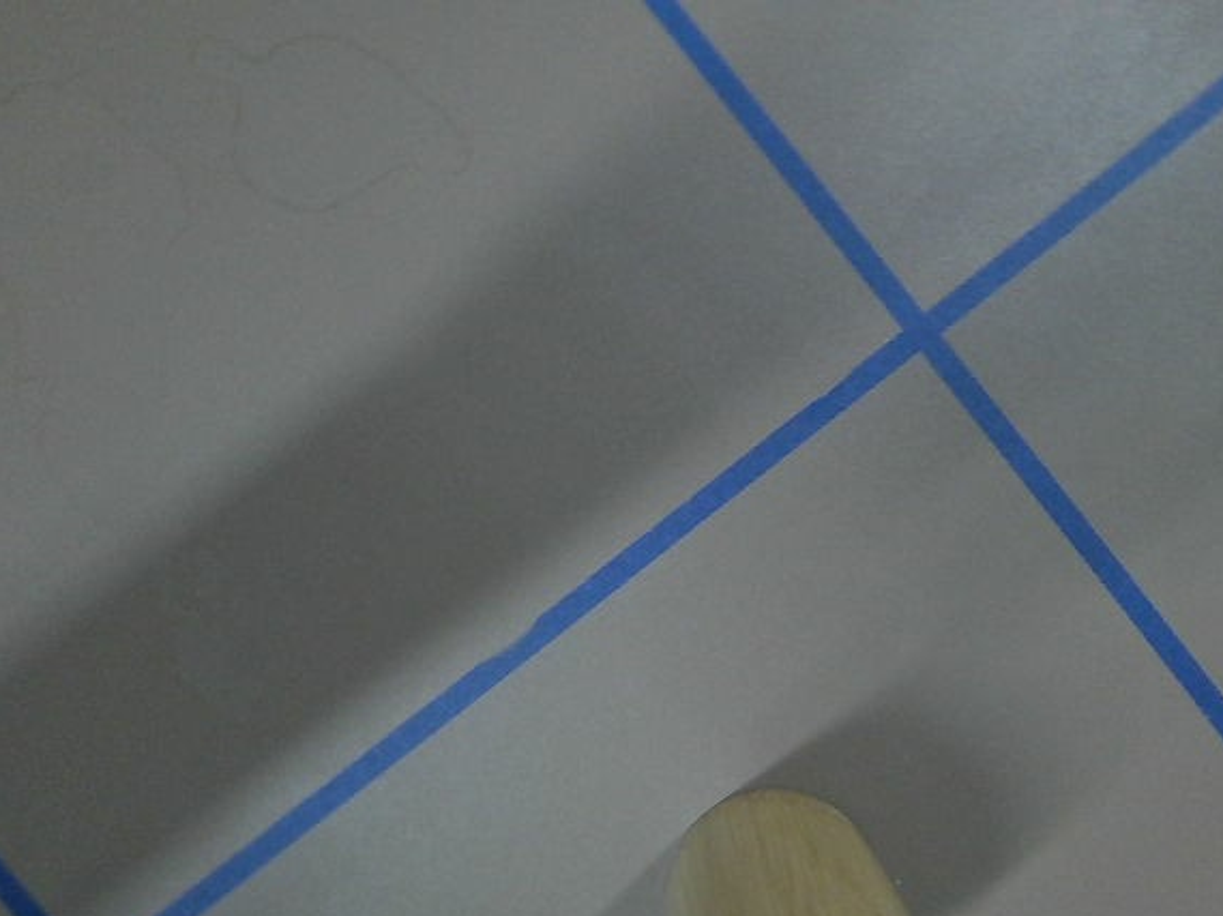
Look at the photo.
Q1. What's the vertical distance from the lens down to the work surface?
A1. around 14.5 in

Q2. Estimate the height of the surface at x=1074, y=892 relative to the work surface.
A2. around 0.0 in

